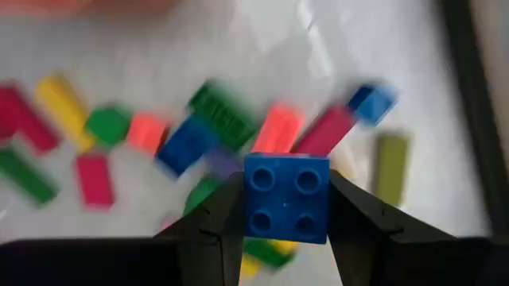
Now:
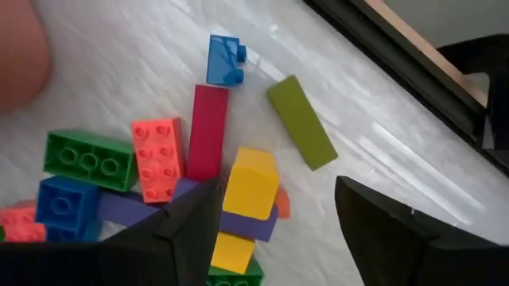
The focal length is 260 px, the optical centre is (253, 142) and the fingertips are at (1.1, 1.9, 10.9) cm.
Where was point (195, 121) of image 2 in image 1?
[318, 129]
